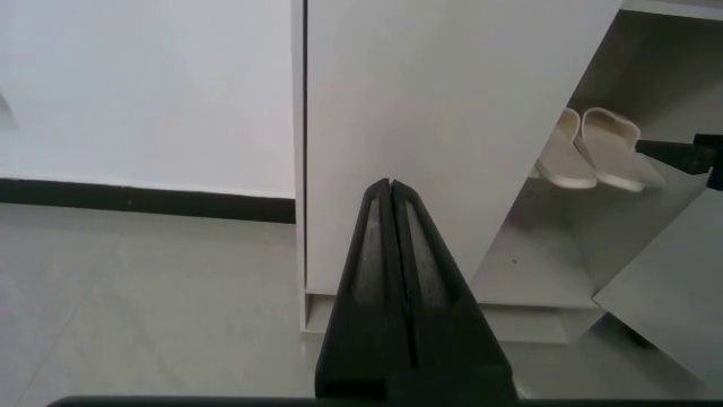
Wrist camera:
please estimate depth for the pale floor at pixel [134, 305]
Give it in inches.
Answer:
approx. 27.3in
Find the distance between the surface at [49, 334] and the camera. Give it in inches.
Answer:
approx. 25.4in
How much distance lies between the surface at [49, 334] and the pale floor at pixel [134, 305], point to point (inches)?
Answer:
approx. 5.4in
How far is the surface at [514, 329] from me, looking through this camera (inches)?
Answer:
approx. 29.2in
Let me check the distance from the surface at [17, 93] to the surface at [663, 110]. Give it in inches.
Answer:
approx. 42.3in
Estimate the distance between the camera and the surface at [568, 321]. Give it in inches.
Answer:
approx. 29.3in
